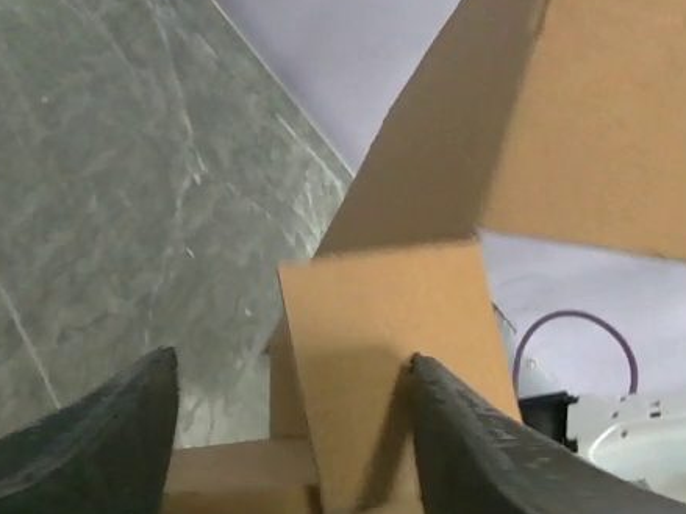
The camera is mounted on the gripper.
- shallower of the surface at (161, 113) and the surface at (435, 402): surface at (435, 402)
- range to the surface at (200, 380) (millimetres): 485
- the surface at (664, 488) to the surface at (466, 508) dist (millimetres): 503
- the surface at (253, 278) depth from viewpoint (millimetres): 571
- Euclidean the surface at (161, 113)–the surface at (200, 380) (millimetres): 234
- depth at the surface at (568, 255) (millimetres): 795
